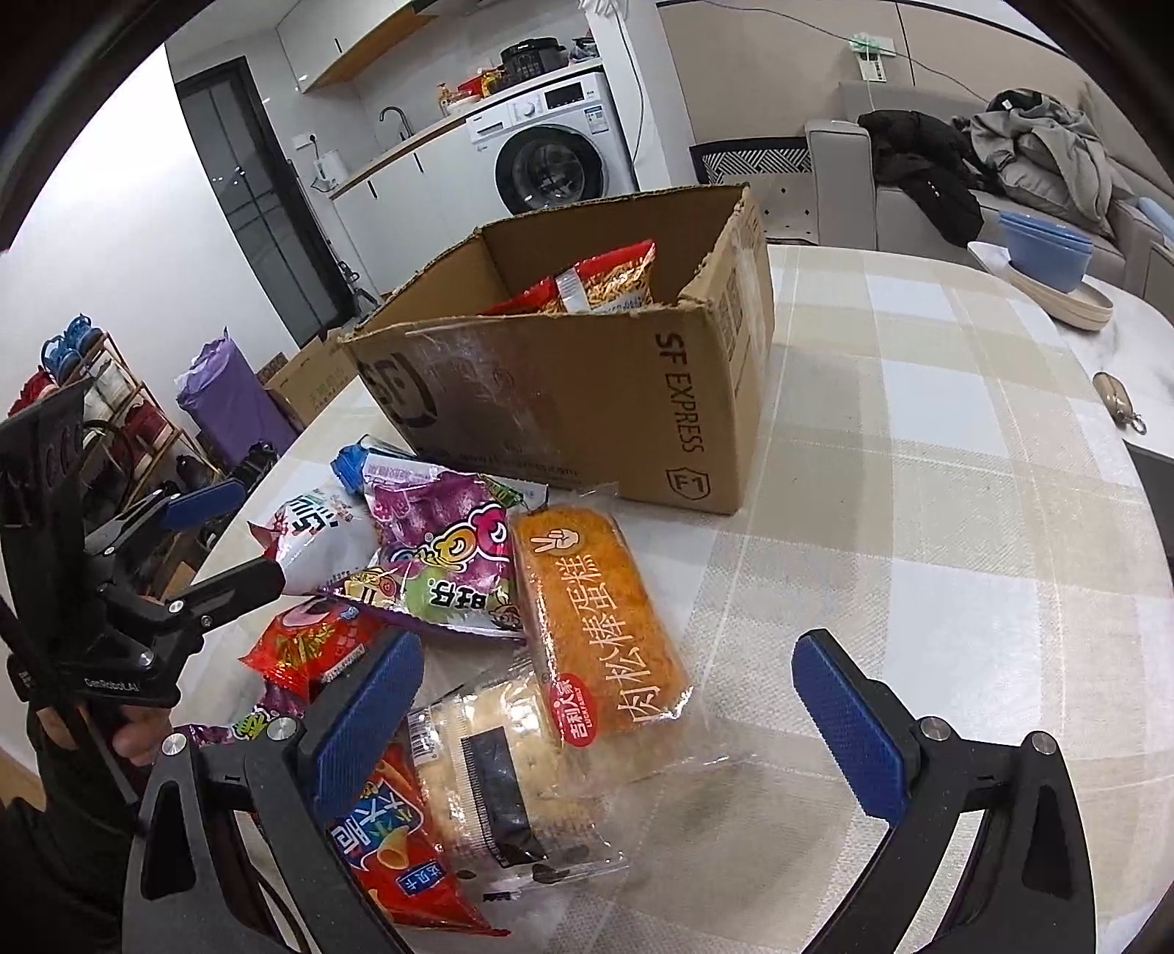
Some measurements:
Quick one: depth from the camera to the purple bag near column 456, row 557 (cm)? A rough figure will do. Around 19 centimetres.
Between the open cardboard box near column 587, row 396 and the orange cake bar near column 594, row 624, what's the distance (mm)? Around 89 millimetres.
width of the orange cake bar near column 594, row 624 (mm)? Around 45 millimetres.
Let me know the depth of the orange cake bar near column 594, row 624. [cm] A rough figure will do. Around 15 centimetres.
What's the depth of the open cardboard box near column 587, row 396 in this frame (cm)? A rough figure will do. Around 18 centimetres.
